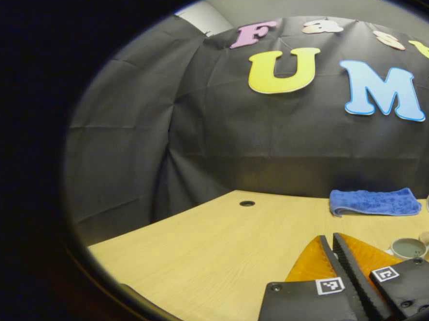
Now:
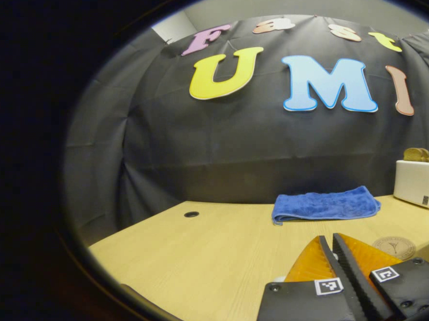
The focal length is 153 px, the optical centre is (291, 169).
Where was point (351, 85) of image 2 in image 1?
[403, 94]
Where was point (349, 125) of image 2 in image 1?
[400, 131]
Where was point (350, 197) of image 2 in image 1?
[397, 197]
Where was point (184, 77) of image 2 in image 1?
[240, 69]
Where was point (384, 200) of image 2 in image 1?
[424, 202]
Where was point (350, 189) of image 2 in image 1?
[396, 190]
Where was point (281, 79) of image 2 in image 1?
[341, 82]
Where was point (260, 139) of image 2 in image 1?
[322, 136]
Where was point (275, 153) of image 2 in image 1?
[335, 151]
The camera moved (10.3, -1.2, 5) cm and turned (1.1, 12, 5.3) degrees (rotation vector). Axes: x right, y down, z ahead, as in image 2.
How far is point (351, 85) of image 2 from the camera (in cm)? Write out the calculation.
Match in image 1: (403, 94)
Lens distortion: too large to triangulate
Estimated depth ≈ 53.2 cm
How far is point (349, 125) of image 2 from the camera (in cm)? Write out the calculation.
Match in image 1: (400, 131)
Lens distortion: too large to triangulate
Estimated depth ≈ 55.4 cm
